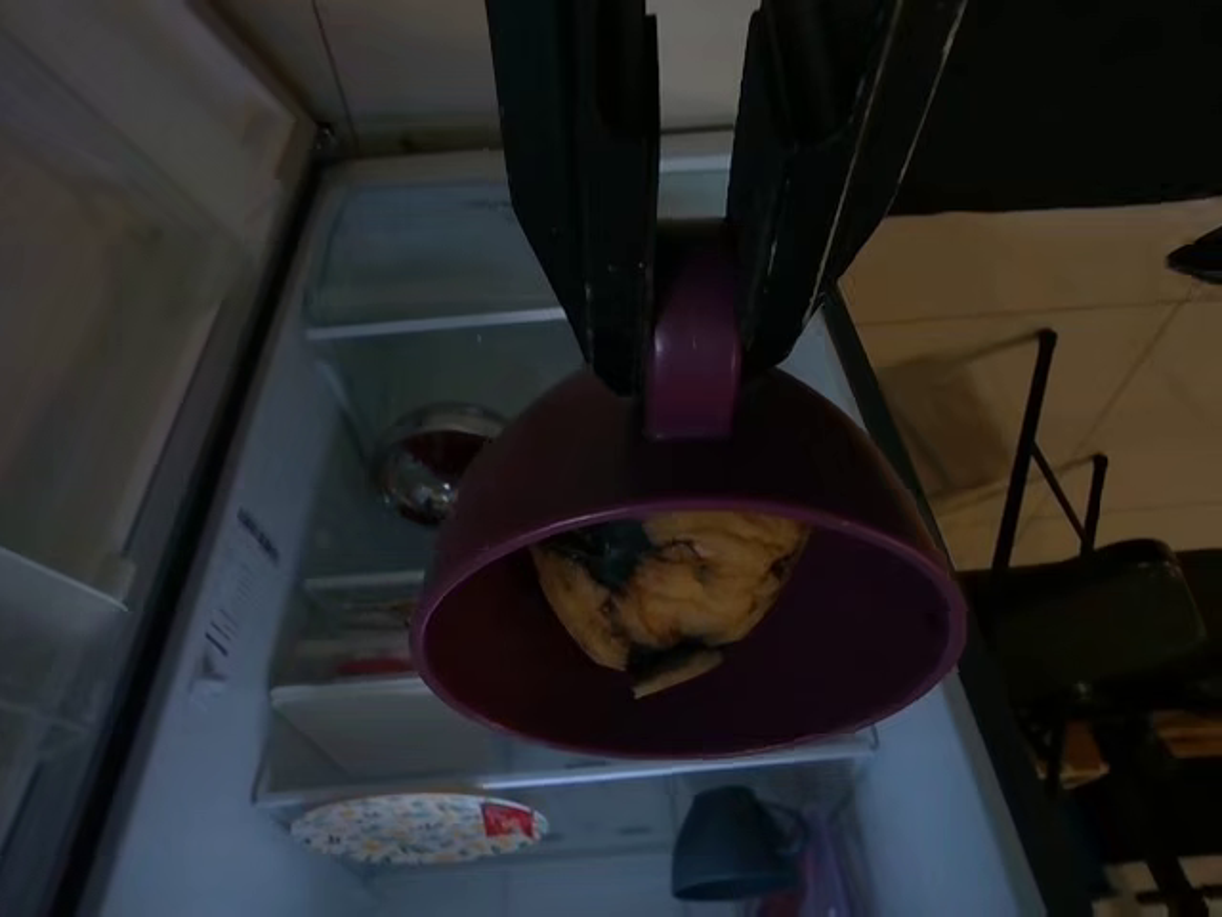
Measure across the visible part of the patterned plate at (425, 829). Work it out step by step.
Physical size ~ 17.6 cm
Opposite edges: (291, 829), (547, 829)
Size in the image = 547 - 291 = 256 px
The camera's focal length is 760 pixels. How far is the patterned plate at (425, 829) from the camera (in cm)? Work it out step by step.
Depth = focal length * physical size / size in the image = 760 * 17.6 / 256 = 52.3 cm
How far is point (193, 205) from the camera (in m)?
0.569
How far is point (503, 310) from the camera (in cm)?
67.9
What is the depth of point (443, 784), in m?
0.488
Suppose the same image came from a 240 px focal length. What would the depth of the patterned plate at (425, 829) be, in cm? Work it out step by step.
Depth = focal length * physical size / size in the image = 240 * 17.6 / 256 = 16.5 cm
